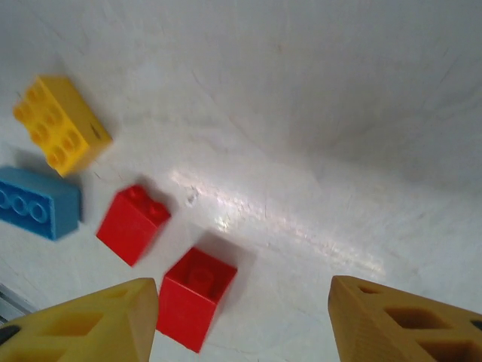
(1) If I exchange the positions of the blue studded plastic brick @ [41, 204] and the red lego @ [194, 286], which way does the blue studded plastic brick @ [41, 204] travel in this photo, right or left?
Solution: Right
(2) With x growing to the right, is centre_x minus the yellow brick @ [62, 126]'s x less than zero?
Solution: No
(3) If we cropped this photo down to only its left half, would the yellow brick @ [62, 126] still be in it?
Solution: Yes
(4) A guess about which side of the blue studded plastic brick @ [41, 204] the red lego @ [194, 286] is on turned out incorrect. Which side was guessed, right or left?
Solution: Left
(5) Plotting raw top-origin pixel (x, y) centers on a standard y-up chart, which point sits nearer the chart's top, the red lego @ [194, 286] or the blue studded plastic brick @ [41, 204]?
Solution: The red lego
